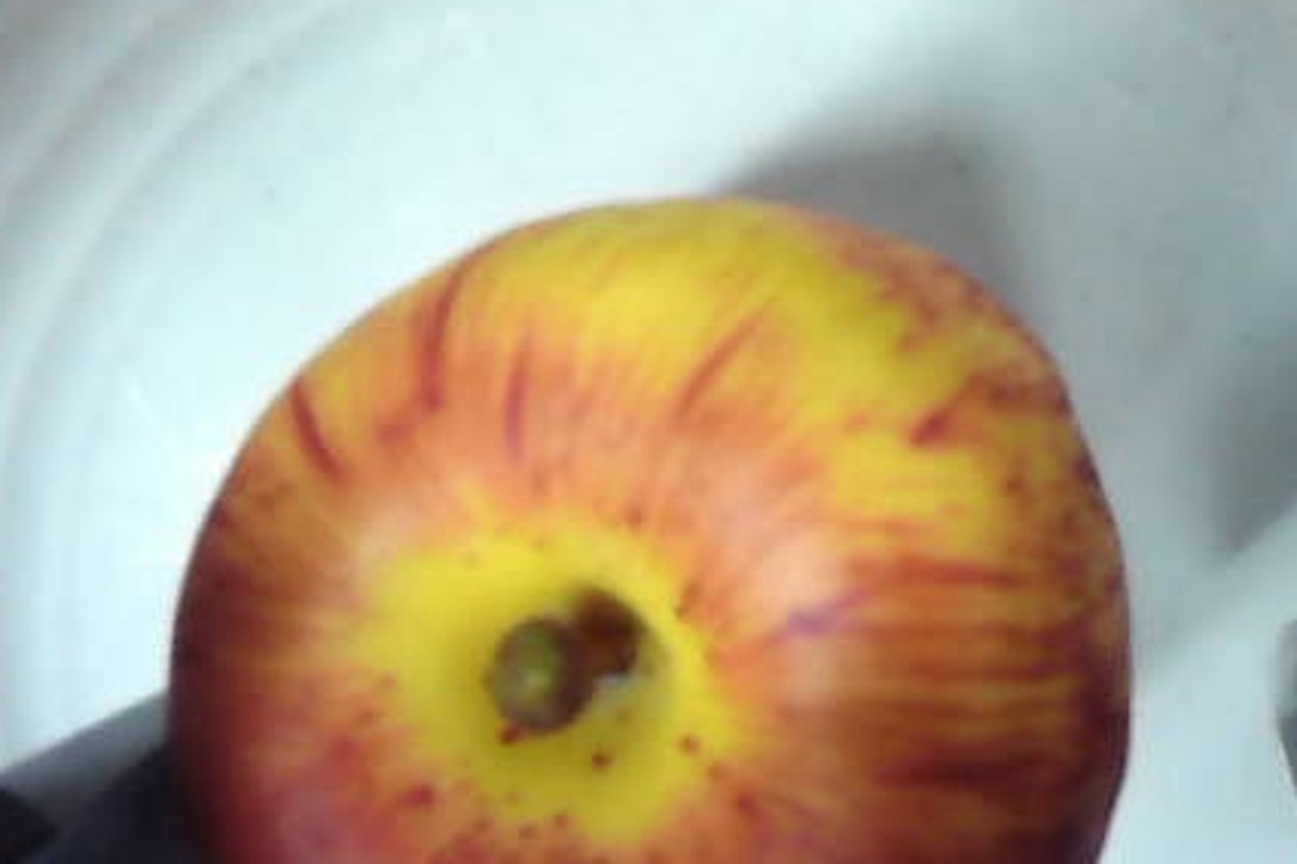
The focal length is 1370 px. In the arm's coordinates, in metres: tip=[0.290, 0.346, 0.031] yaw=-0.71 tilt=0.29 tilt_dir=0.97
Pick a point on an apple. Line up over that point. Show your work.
Apple: pixel (651, 660)
Going straight down, the gripper lands at: (810, 661)
Error right in the picture ≈ -0.009 m
Error up in the picture ≈ 0.013 m
Picture right, in the arm's axes = (cos(yaw), sin(yaw)) = (cos(-0.71), sin(-0.71)) = (0.758, -0.652)
Picture up, in the arm's axes = (-sin(yaw), cos(yaw)) = (0.652, 0.758)
Move = error right * picture right + error up * picture up = -0.009 * (0.758, -0.652) + 0.013 * (0.652, 0.758) = (0.002, 0.016) m
New position = tip + move = (0.290, 0.346) + (0.002, 0.016) = (0.292, 0.362) m
Length of the move = sqrt(0.002^2 + 0.016^2) = 0.016 m
Lined up already (within 0.02 m)? 0.016 < 0.02, so yes
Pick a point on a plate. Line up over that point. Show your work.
Plate: pixel (1185, 38)
Going straight down, the gripper lands at: (810, 661)
Error right in the picture ≈ 0.037 m
Error up in the picture ≈ 0.062 m
Picture right, in the arm's axes = (cos(yaw), sin(yaw)) = (cos(-0.71), sin(-0.71)) = (0.758, -0.652)
Picture up, in the arm's axes = (-sin(yaw), cos(yaw)) = (0.652, 0.758)
Move = error right * picture right + error up * picture up = 0.037 * (0.758, -0.652) + 0.062 * (0.652, 0.758) = (0.068, 0.023) m
New position = tip + move = (0.290, 0.346) + (0.068, 0.023) = (0.358, 0.369) m
Length of the move = sqrt(0.068^2 + 0.023^2) = 0.072 m
Lined up already (within 0.02 m)? 0.072 >= 0.02, so no
